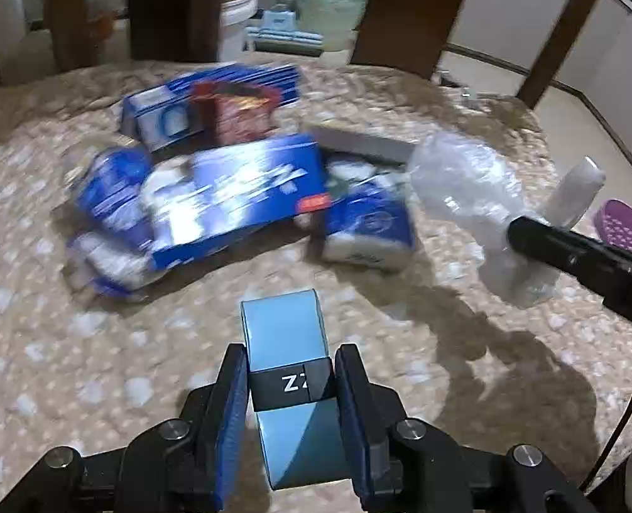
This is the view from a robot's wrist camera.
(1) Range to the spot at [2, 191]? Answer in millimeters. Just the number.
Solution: 208
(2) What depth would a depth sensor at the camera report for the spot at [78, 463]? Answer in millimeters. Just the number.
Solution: 61
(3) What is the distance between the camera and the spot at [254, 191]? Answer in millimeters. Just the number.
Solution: 195
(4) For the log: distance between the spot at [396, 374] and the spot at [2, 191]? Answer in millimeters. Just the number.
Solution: 290
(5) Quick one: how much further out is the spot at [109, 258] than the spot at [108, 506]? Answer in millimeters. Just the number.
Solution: 111
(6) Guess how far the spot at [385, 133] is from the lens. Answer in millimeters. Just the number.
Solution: 330
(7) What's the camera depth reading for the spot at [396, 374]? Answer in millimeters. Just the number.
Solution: 198
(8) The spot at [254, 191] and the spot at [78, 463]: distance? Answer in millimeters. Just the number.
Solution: 156
